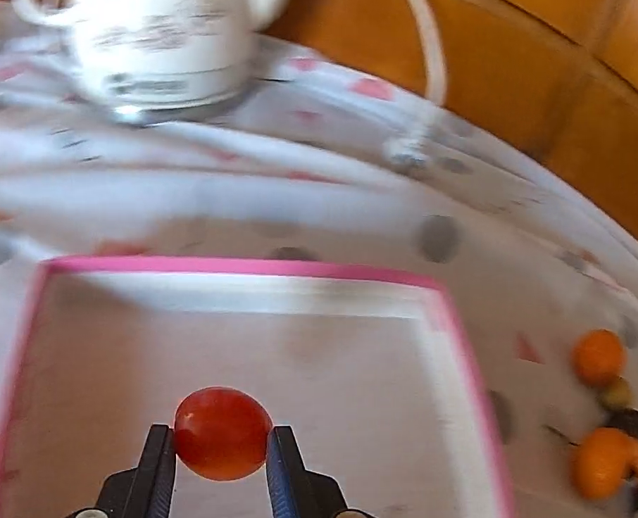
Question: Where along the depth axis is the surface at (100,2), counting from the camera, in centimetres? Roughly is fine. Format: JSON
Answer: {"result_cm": 24}

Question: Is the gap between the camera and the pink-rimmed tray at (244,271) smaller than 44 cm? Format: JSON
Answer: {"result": true}

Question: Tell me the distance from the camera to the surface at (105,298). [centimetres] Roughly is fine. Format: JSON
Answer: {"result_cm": 17}

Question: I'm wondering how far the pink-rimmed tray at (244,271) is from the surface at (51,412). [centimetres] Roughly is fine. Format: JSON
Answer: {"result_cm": 10}

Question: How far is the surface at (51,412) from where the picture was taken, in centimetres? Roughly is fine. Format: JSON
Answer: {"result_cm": 14}

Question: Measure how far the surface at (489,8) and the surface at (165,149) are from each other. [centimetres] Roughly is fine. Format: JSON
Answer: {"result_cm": 32}

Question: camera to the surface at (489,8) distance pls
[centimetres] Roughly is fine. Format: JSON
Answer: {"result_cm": 33}

